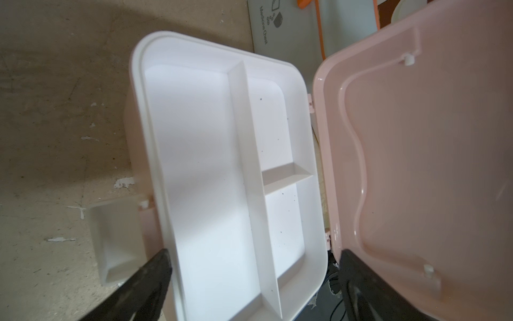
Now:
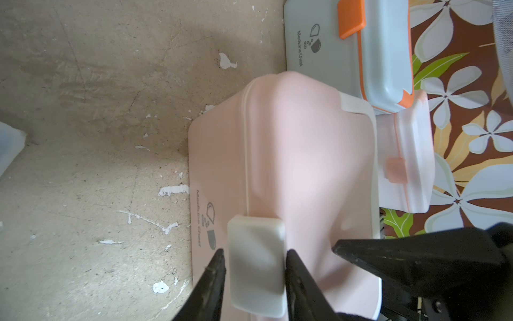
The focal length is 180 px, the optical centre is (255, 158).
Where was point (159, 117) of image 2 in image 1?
[107, 104]
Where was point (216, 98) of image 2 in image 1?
hidden
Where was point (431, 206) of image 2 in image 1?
hidden
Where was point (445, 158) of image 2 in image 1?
hidden
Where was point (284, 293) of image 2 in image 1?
moved
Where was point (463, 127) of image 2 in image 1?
hidden
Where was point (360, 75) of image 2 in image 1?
[321, 44]
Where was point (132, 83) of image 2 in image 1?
[70, 70]
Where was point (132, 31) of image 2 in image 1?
[64, 12]
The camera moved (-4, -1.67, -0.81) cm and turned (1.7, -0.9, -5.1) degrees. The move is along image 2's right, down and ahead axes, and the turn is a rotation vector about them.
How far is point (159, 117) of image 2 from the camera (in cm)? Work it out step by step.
Match in image 1: (107, 104)
Lens distortion: small
With the camera's turn undone = (107, 104) rotated by (-1.7, 0.9, 5.1) degrees = (118, 98)
Shift in x = 118 - 159 = -41 px
Pixels from centre = 118 - 255 = -137 px
Depth = (focal length · move right - pixels from centre · move ahead) / shift = (180 · (-4) - (-137) · (-0.81)) / (-41) = (-720 - 110.97) / (-41) = -830.97 / (-41) = 20.3 cm
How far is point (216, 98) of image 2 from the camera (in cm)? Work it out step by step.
Match in image 1: hidden, so can't triangulate
Depth by eye ≈ 24.3 cm
